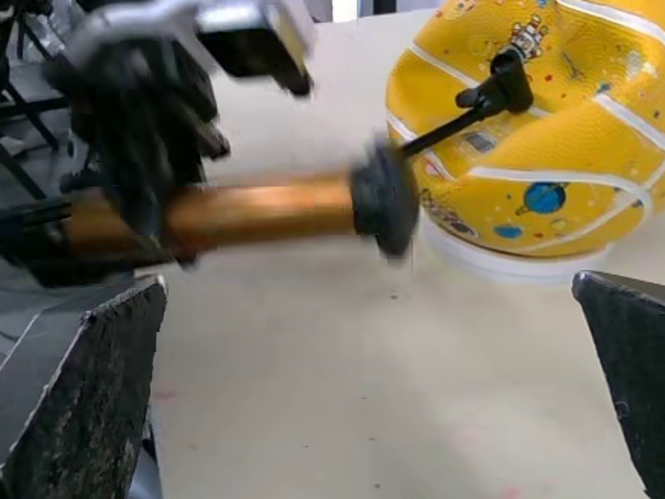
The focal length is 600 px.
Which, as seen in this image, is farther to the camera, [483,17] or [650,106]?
[483,17]

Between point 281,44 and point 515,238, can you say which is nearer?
point 281,44

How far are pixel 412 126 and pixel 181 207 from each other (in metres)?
0.15

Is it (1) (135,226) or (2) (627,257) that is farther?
(2) (627,257)

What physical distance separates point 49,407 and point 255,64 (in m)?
0.23

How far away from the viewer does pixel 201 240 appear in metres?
0.25

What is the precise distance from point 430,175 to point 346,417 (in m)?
0.13

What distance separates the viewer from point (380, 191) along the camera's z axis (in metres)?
0.23

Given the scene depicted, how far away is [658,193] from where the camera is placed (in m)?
0.28

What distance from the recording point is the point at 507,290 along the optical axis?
1.064ft

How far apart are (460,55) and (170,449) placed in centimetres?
26.0

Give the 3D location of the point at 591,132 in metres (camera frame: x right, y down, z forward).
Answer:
(0.111, -0.050, 0.259)

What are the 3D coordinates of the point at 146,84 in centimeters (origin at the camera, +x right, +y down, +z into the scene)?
(-8.0, -7.1, 25.3)

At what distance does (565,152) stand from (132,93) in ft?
0.62

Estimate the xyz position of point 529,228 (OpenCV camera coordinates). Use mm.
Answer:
(96, -10, 293)

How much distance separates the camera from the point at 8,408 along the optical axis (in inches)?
2.36

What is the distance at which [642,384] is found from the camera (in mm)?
85

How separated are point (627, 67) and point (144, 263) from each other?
0.23 meters

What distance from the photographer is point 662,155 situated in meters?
0.26

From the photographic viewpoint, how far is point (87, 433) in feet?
0.23

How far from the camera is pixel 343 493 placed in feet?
0.74
